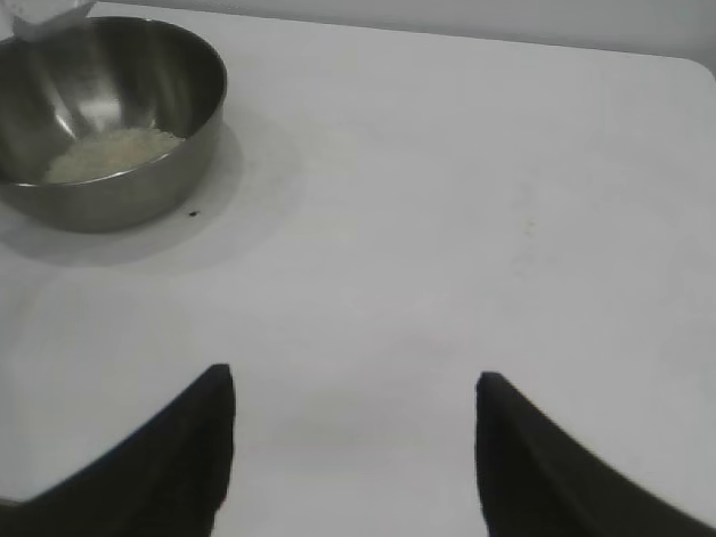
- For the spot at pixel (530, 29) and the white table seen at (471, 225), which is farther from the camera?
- the spot at pixel (530, 29)
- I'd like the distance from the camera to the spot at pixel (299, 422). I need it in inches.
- ~13.2 in
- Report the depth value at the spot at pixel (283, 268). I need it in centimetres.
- ~39.8 cm
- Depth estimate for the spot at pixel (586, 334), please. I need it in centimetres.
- ~37.1 cm
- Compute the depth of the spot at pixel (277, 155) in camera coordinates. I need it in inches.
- ~18.3 in
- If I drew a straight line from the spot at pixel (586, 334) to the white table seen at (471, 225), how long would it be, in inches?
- ~4.3 in
